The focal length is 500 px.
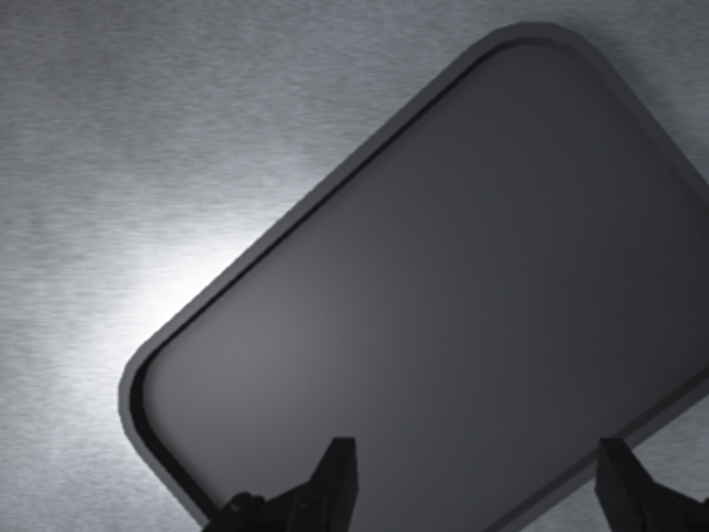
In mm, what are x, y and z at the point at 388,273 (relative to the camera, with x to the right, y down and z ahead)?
(18, 4, 244)

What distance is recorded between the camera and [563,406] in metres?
0.224

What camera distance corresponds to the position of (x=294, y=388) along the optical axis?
26.0 cm

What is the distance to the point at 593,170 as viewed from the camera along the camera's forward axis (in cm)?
21.6

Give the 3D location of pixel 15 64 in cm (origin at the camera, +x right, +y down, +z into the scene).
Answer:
(-16.6, -10.0, 29.3)

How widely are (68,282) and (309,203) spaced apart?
0.142m

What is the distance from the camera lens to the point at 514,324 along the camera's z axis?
9.01 inches

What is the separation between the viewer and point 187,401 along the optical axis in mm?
276

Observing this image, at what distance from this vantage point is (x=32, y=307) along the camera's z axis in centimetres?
30.0

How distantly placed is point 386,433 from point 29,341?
7.84 inches

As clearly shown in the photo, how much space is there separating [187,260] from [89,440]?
116mm

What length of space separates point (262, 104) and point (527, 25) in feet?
0.426

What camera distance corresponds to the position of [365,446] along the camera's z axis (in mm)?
252

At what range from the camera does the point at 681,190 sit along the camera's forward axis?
206 mm
